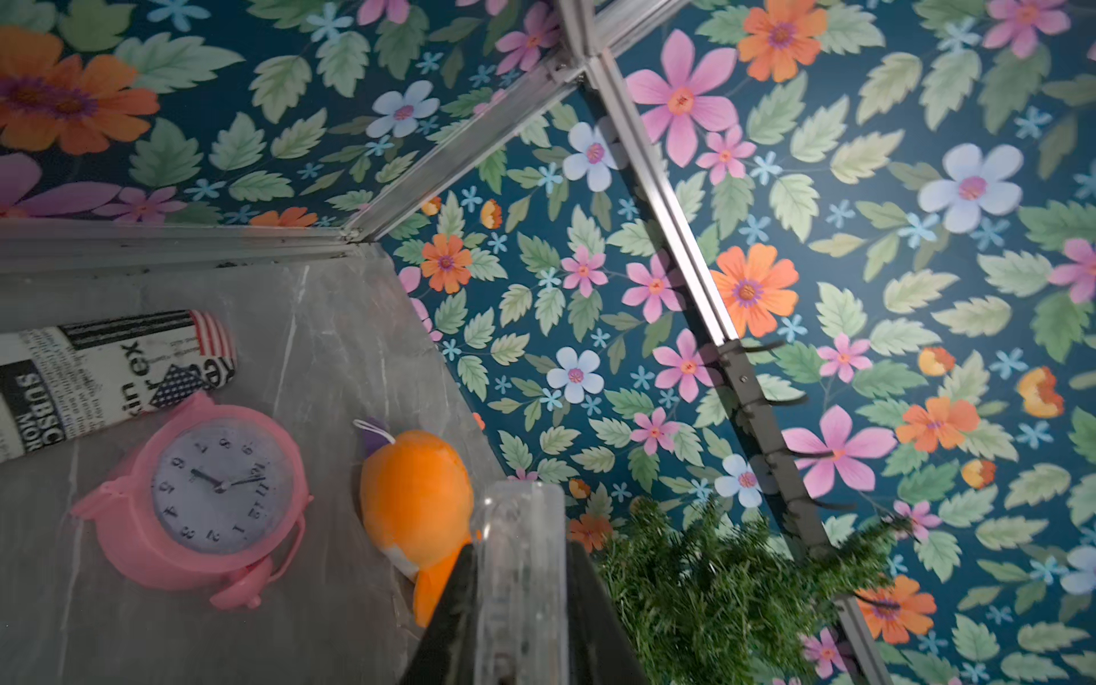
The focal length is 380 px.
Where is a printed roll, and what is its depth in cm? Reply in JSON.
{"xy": [85, 377], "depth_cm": 21.9}
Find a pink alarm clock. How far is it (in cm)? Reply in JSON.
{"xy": [203, 498], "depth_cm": 24.5}
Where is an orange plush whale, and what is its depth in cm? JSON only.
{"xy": [416, 486], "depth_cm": 34.3}
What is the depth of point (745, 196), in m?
0.494
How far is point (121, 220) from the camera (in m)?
0.330
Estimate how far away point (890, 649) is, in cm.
58.4
